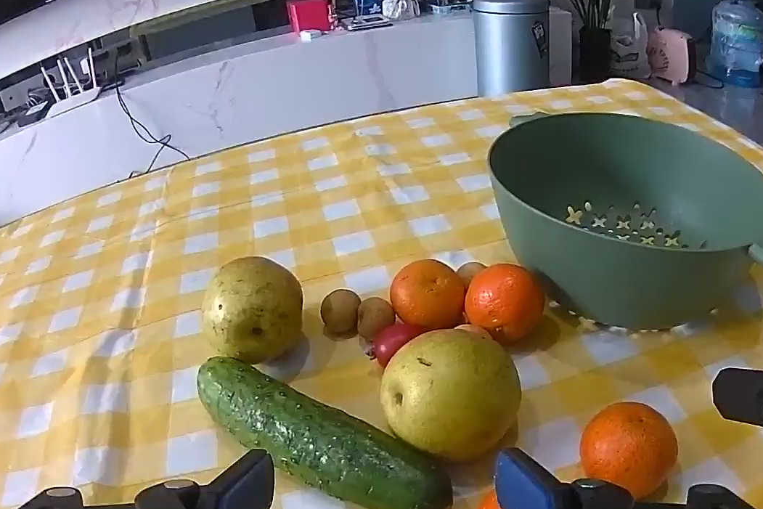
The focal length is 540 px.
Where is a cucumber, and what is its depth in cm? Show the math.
Pixel: (318, 443)
Edge pixels: (303, 481), (338, 410)
Span in the image = sqrt((338 - 303)**2 + (481 - 410)**2) = 79 px
Physical span ~ 3.6 cm
Depth = focal length * physical span / span in the image = 540 * 3.6 / 79 = 24.6 cm
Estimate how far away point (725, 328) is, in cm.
29.9
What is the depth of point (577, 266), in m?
0.27
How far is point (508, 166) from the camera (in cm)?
35.1
